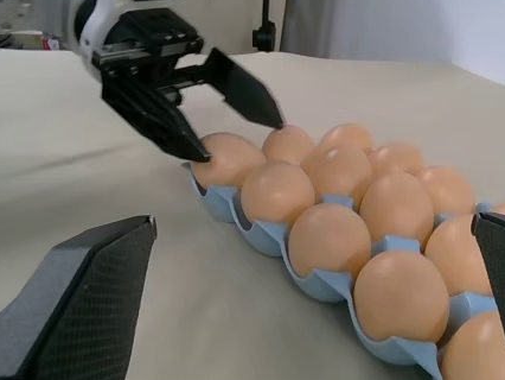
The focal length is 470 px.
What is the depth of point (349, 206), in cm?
25.8
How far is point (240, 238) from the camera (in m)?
0.284
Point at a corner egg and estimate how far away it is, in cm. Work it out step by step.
Location: (401, 298)
Endpoints: (353, 296), (447, 296)
Span in pixels = 447 - 353 = 94 px
Physical span ≈ 3.9 cm
Distance from the camera = focal length · physical span / span in pixels = 470 · 3.9 / 94 = 19.5 cm
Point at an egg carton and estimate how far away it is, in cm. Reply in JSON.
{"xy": [330, 286], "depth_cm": 21.2}
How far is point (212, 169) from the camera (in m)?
0.276
